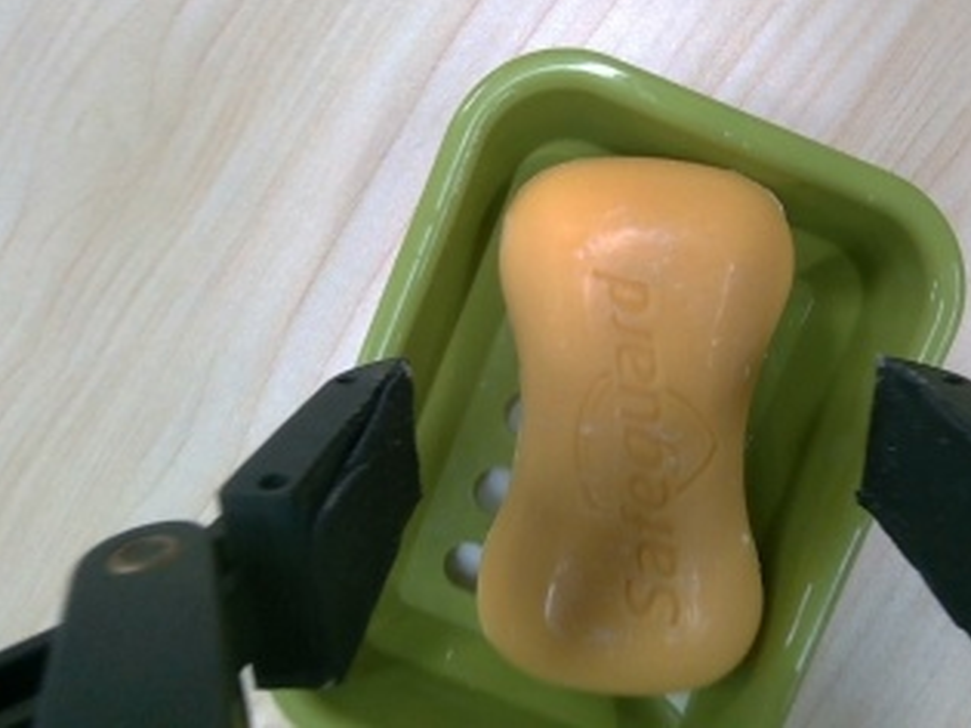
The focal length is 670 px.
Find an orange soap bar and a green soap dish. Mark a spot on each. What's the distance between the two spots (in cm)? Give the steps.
Orange soap bar: pixel (645, 257), depth ≈ 10.3 cm
Green soap dish: pixel (565, 103), depth ≈ 11.5 cm
Gap across the image ≈ 3.1 cm
Depth gap = 11.5 − 10.3 = 1.2 cm
Straight-line distance = √(gap across the image² + depth gap²) = √(3.1² + 1.2²) = 3.3 cm
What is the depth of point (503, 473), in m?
0.140
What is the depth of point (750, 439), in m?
0.140
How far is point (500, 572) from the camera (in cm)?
11.3
